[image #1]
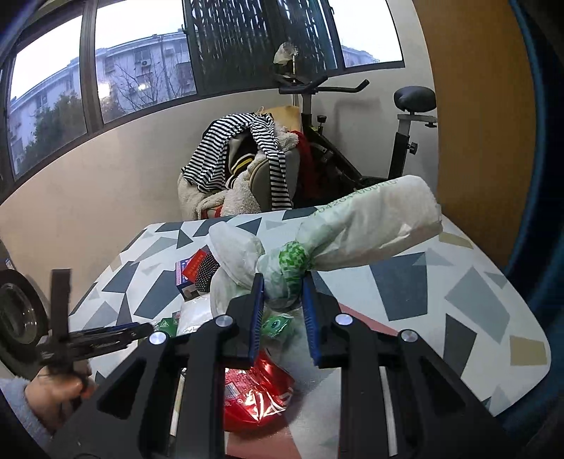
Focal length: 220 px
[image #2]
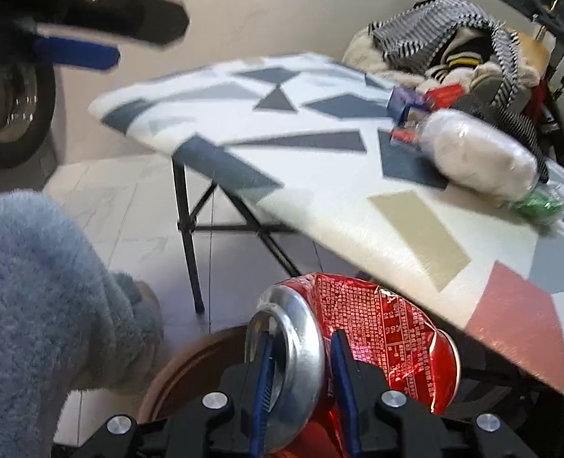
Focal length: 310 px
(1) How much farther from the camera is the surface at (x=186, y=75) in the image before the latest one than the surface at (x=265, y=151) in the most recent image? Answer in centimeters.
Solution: 82.3 centimeters
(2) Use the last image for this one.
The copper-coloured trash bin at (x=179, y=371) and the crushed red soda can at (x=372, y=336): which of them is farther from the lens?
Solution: The copper-coloured trash bin
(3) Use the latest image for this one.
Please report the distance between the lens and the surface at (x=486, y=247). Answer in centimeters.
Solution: 19.3 centimeters
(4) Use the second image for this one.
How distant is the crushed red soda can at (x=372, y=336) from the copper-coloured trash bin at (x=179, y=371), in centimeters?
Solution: 21.0 centimeters
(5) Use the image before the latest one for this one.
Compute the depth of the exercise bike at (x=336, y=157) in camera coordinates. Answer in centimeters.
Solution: 110.4 centimeters
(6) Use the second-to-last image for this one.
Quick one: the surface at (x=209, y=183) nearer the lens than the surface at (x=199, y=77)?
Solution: Yes
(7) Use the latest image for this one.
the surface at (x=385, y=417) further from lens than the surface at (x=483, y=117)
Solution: No
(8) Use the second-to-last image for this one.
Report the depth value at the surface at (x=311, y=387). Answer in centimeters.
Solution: 19.4 centimeters
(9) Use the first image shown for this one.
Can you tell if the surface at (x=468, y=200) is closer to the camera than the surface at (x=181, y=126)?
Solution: Yes
